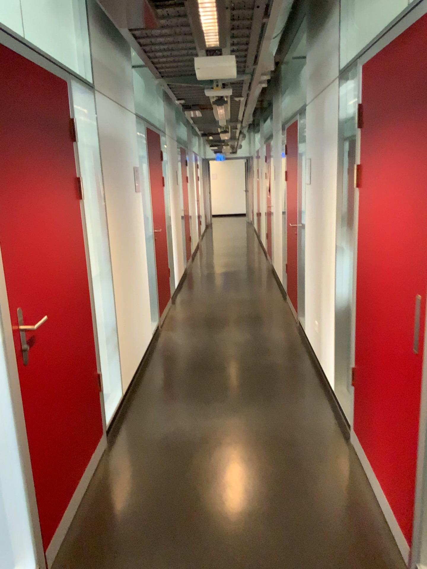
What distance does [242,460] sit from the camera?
2.70 metres

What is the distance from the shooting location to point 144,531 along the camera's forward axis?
2197mm

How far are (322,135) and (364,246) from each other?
4.13ft

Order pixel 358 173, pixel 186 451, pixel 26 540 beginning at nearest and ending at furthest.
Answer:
1. pixel 26 540
2. pixel 358 173
3. pixel 186 451

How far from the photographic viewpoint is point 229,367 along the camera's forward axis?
403cm

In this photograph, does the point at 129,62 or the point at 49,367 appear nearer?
the point at 49,367

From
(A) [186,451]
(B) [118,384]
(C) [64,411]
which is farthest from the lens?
(B) [118,384]

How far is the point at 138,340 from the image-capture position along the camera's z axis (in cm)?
405

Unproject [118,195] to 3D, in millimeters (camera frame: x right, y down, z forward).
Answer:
(-693, -605, 3451)

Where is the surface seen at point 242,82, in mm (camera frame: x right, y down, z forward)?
(227, -1489, 3582)

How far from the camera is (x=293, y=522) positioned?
221 centimetres

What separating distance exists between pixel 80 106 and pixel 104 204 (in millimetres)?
664

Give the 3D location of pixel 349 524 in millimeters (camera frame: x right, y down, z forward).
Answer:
(631, 1139, 2180)

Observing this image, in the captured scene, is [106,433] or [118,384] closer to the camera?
[106,433]

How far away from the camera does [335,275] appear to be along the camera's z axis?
10.3 ft

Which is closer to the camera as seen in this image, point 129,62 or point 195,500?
point 195,500

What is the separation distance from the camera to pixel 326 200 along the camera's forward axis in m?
3.30

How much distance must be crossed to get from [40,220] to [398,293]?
1530 mm

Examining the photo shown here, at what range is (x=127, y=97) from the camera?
3.77 meters

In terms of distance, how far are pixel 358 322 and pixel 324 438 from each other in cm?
80

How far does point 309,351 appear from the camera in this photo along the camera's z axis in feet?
14.2

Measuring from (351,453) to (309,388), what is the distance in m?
0.89

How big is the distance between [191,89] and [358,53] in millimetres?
1855
